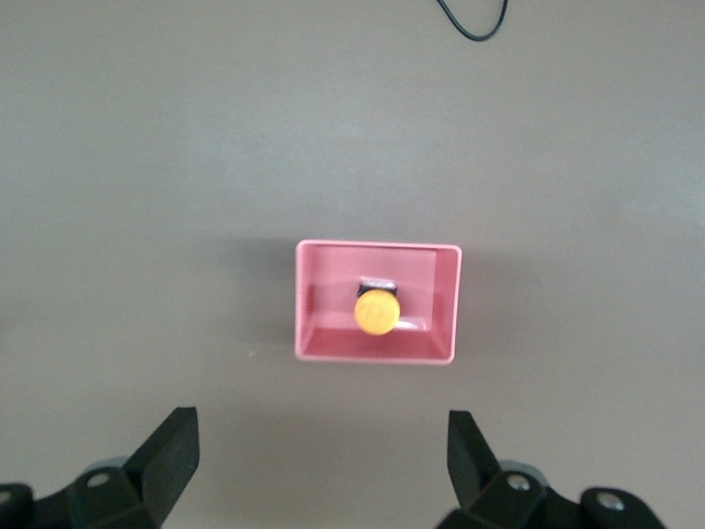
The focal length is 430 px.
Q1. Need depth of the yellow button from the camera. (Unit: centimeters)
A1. 36.6cm

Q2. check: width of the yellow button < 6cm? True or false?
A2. true

